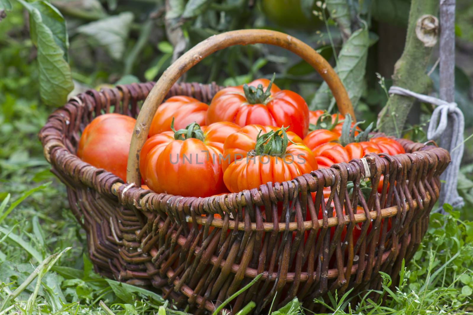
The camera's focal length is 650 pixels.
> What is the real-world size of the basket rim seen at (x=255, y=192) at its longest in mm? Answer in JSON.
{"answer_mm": 356}
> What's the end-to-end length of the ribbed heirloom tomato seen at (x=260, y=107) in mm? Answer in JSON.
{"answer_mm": 104}
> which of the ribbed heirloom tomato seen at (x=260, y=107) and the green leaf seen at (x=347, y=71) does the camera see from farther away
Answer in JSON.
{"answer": "green leaf"}
